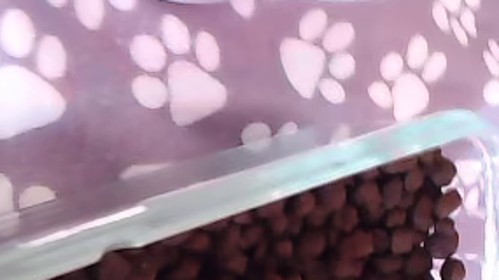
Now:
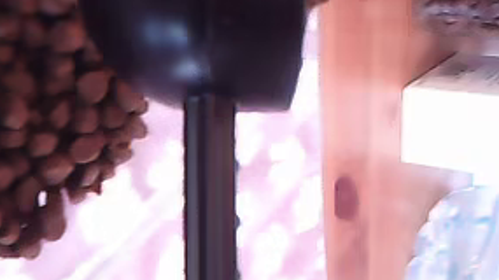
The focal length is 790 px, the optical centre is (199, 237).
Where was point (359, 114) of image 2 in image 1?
out of view
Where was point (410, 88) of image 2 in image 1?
out of view
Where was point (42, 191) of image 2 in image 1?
out of view
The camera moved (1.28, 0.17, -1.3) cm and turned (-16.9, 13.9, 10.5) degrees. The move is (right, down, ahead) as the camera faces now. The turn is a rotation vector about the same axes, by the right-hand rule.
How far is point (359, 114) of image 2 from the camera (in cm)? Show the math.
Same point in image 1: out of view, so can't triangulate
Depth ≈ 48.5 cm
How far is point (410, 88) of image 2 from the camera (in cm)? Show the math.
Same point in image 1: out of view, so can't triangulate
Depth ≈ 52.7 cm
